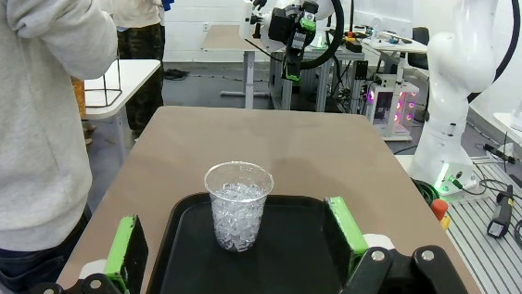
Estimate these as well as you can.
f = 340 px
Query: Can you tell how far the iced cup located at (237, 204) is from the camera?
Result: ~39.8 cm.
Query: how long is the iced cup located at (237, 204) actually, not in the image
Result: ~12.0 cm.
